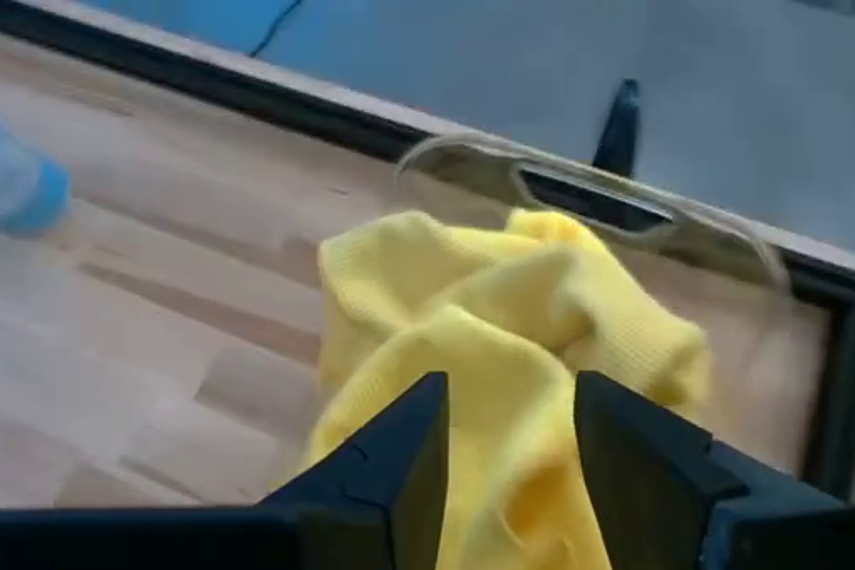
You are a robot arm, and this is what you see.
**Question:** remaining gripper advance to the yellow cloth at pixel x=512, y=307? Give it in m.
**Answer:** about 0.085 m

